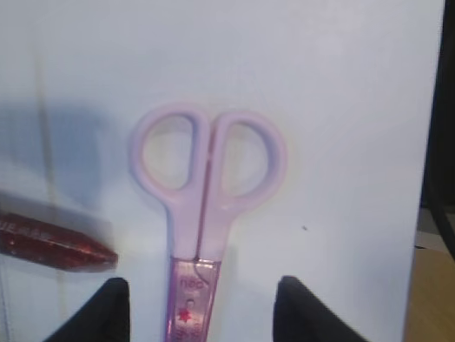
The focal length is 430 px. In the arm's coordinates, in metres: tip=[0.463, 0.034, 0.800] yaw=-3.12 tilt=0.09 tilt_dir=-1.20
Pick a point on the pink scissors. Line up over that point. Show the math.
Pink scissors: at (202, 211)
Where the gripper would land: (203, 257)
Gap right in the image: about -0.001 m
Gap up in the image: about 0.016 m
Image right, in the arm's axes = (cos(yaw), sin(yaw)) = (cos(-3.12), sin(-3.12)) = (-1.000, -0.022)
Image up, in the arm's axes = (-sin(yaw), cos(yaw)) = (0.022, -1.000)
Move = gap right * image right + gap up * image up = -0.001 * (-1.000, -0.022) + 0.016 * (0.022, -1.000) = (0.001, -0.016) m
Goal = tip + move = (0.463, 0.034) + (0.001, -0.016) = (0.464, 0.018) m
Distance to move = sqrt(0.001^2 + (-0.016)^2) = 0.016 m
Lined up before the move (within 0.02 m)? 0.016 < 0.02, so yes
